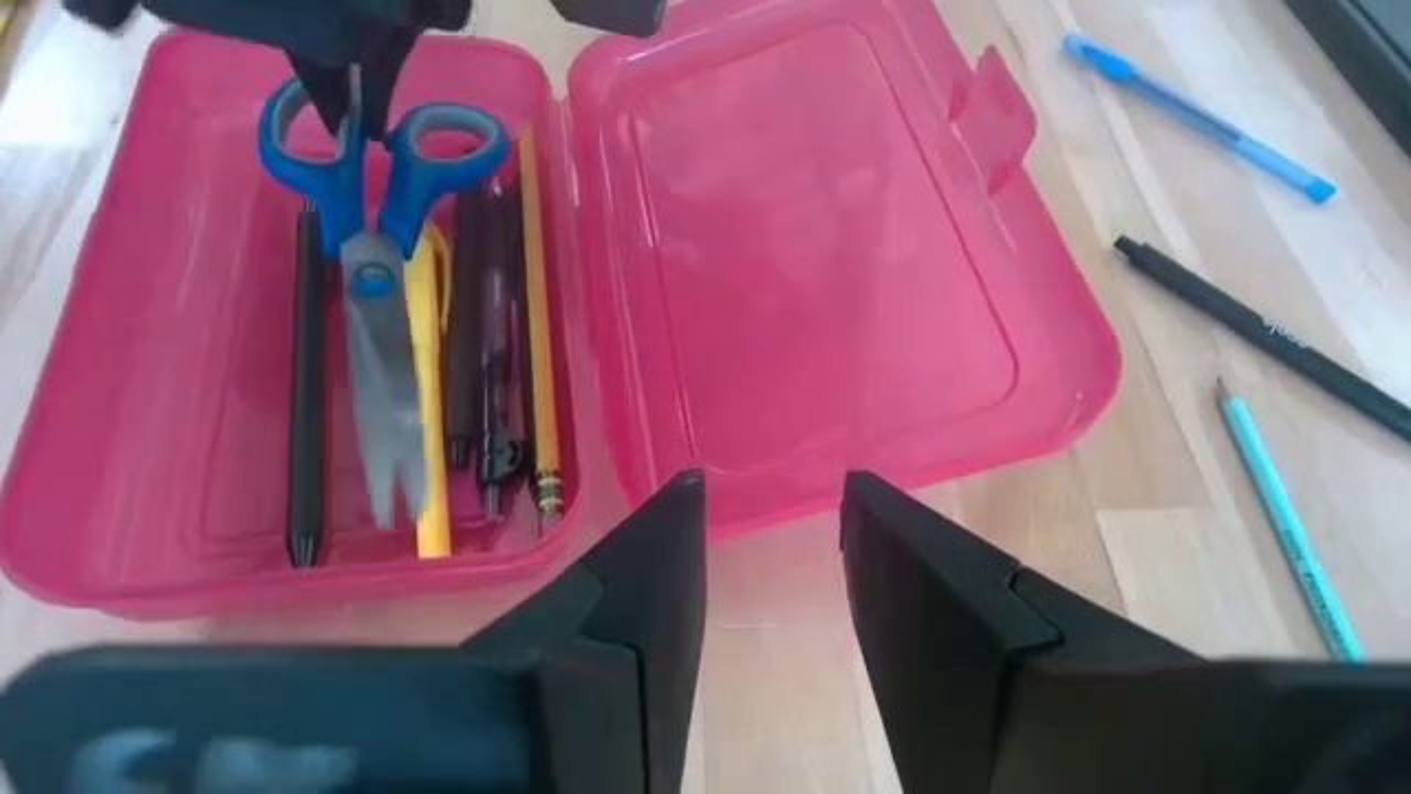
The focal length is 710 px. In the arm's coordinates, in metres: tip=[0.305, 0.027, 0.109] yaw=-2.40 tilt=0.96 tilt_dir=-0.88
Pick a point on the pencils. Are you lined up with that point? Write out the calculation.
Pencils: pixel (494, 353)
Spot straight below the gripper: (710, 686)
Offset right in the image ~ -0.075 m
Offset up in the image ~ 0.102 m
Image right, in the arm's axes = (cos(yaw), sin(yaw)) = (cos(-2.40), sin(-2.40)) = (-0.737, -0.675)
Image up, in the arm's axes = (-sin(yaw), cos(yaw)) = (0.675, -0.737)
Move = offset right * image right + offset up * image up = -0.075 * (-0.737, -0.675) + 0.102 * (0.675, -0.737) = (0.124, -0.025) m
Target = tip + move = (0.305, 0.027) + (0.124, -0.025) = (0.429, 0.002) m
Distance to move = sqrt(0.124**2 + (-0.025)**2) = 0.126 m
Lined up (within 0.02 m)? 0.126 >= 0.02, so no
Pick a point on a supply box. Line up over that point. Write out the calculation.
Supply box: pixel (133, 519)
Spot straight below the gripper: (710, 686)
Offset right in the image ~ -0.169 m
Offset up in the image ~ 0.040 m
Image right, in the arm's axes = (cos(yaw), sin(yaw)) = (cos(-2.40), sin(-2.40)) = (-0.737, -0.675)
Image up, in the arm's axes = (-sin(yaw), cos(yaw)) = (0.675, -0.737)
Move = offset right * image right + offset up * image up = -0.169 * (-0.737, -0.675) + 0.040 * (0.675, -0.737) = (0.152, 0.085) m
Target = tip + move = (0.305, 0.027) + (0.152, 0.085) = (0.457, 0.112) m
Distance to move = sqrt(0.152**2 + 0.085**2) = 0.174 m
Lined up to begin with (within 0.02 m)? 0.174 >= 0.02, so no
